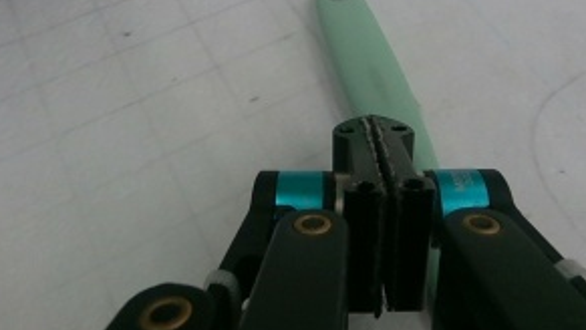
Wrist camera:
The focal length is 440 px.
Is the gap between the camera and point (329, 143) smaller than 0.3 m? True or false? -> True.
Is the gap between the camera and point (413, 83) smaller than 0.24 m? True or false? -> True.
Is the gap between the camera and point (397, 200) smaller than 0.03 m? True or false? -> False.
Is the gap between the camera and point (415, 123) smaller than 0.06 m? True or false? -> False.
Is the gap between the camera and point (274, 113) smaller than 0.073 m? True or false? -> False.
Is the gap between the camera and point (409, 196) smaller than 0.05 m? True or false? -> False.
